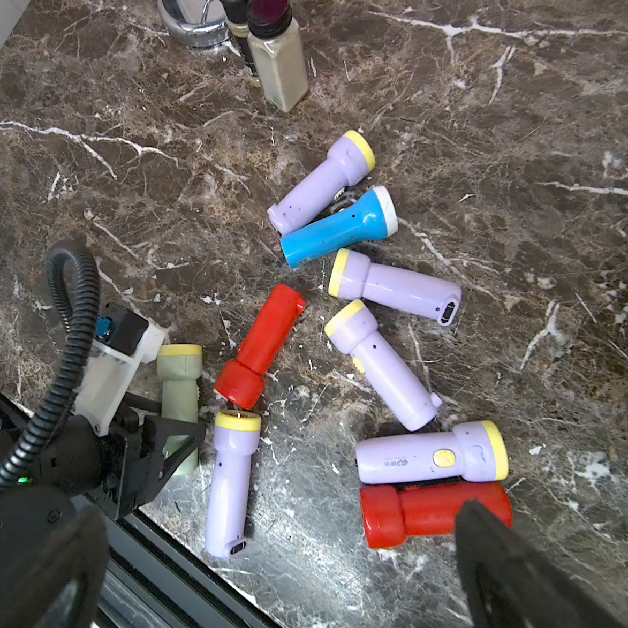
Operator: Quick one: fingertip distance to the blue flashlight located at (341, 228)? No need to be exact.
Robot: around 12 inches
